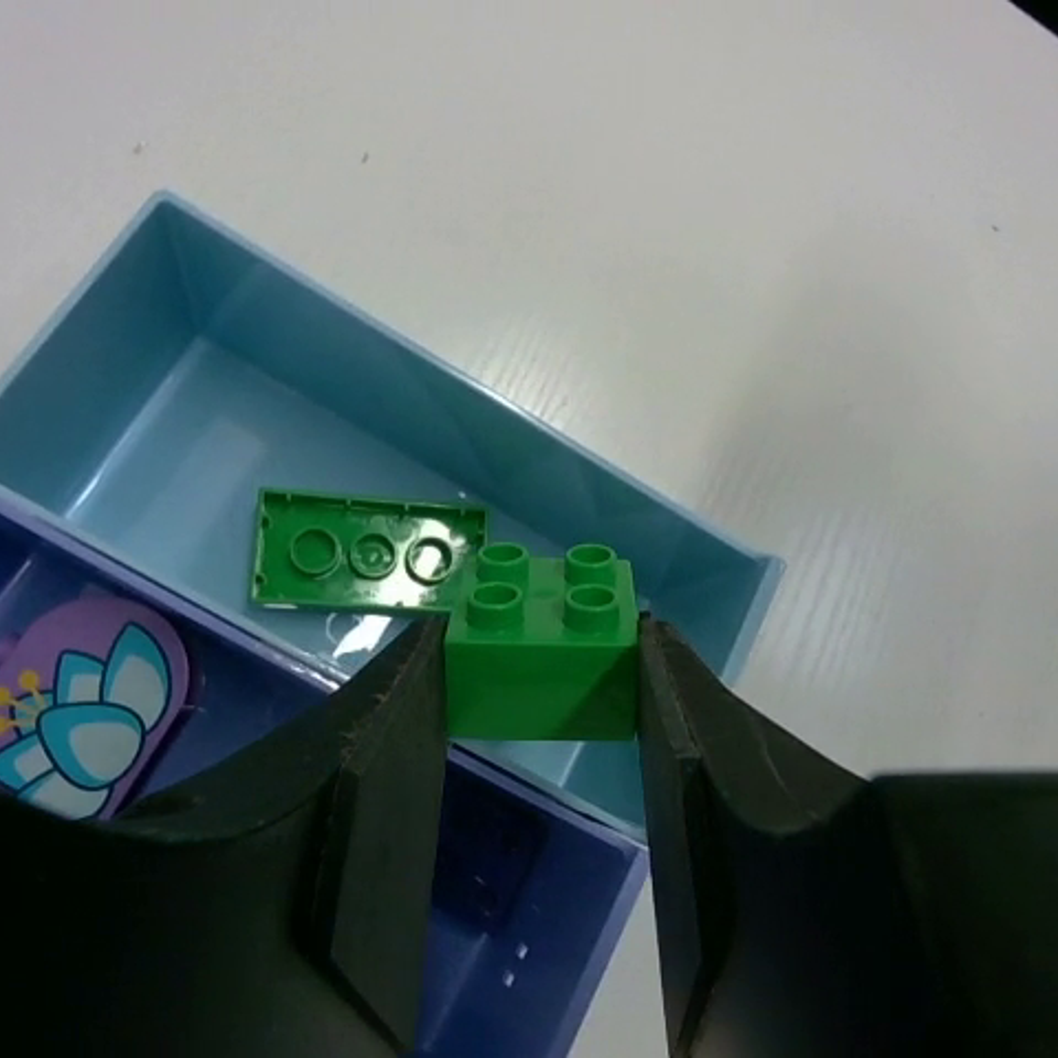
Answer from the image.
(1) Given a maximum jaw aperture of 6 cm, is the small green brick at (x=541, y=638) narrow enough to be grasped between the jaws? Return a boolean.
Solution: true
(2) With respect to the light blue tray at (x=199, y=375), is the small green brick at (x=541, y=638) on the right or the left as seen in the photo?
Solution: right
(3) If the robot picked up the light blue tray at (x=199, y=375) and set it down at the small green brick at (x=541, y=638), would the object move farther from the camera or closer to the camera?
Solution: closer
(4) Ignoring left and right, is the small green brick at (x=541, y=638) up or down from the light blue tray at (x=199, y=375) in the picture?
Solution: down
